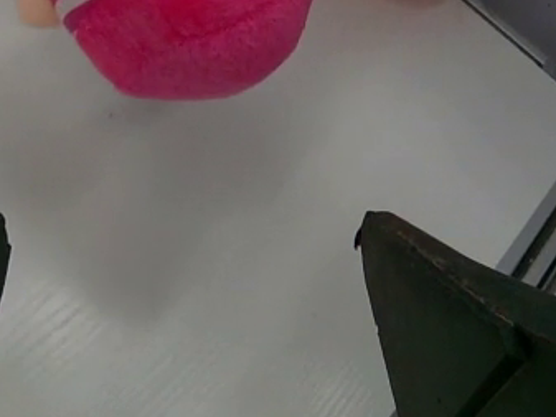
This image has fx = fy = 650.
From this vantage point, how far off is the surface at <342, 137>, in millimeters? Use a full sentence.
From the viewpoint of this photo, the surface at <342, 137> is 435 millimeters away.
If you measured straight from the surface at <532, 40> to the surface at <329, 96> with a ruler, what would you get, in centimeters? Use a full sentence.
The actual distance between the surface at <532, 40> and the surface at <329, 96> is close to 22.3 centimeters.
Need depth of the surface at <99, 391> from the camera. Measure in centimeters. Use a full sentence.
The surface at <99, 391> is at a depth of 33.1 centimeters.
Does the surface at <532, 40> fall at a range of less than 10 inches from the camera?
nope
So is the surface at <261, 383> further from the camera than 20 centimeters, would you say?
yep
